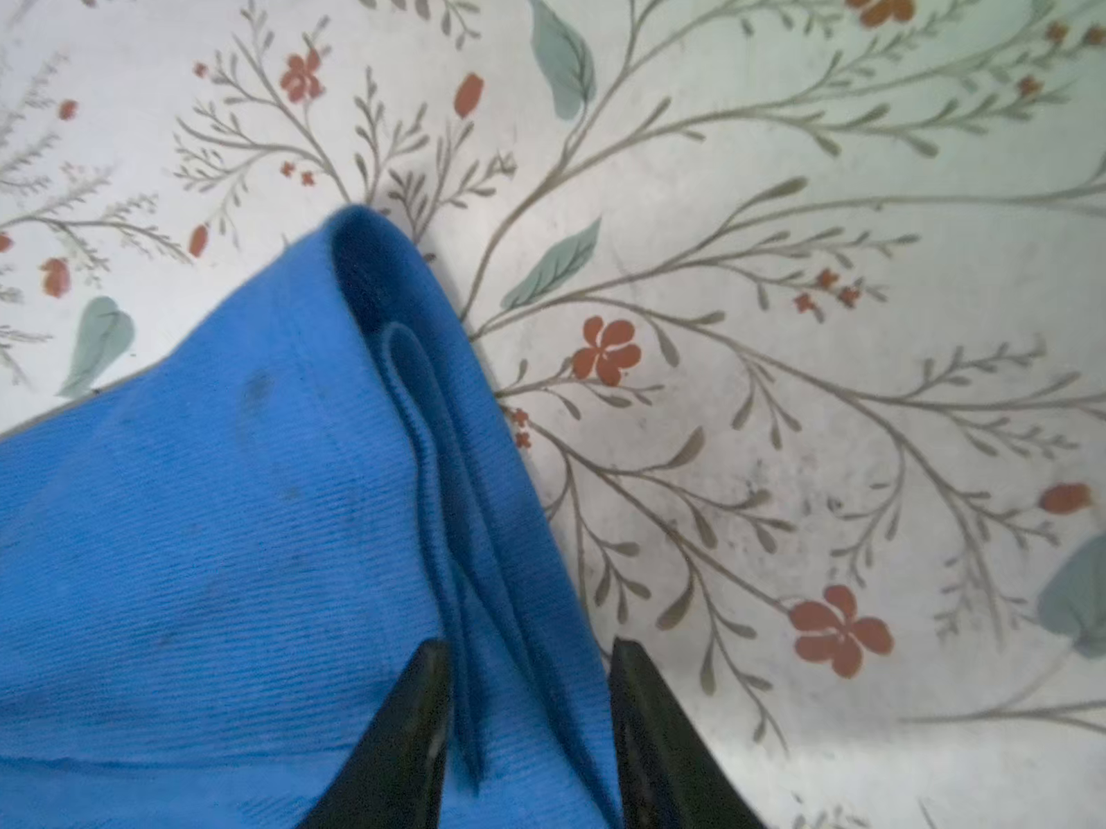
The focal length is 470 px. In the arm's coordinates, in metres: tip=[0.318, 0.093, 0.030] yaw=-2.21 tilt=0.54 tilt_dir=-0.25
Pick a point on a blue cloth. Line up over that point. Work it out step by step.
Blue cloth: at (163, 591)
Going straight down, the gripper lands at: (539, 633)
Offset right in the image ≈ -0.096 m
Offset up in the image ≈ 0.006 m
Image right, in the arm's axes = (cos(yaw), sin(yaw)) = (cos(-2.21), sin(-2.21)) = (-0.597, -0.803)
Image up, in the arm's axes = (-sin(yaw), cos(yaw)) = (0.803, -0.597)
Move = offset right × image right + offset up × image up = -0.096 × (-0.597, -0.803) + 0.006 × (0.803, -0.597) = (0.062, 0.074) m
Target = tip + move = (0.318, 0.093) + (0.062, 0.074) = (0.380, 0.167) m
Length of the move = √(0.062² + 0.074²) = 0.097 m
Lined up to begin with (within 0.02 m)? 0.097 ≥ 0.02, so no
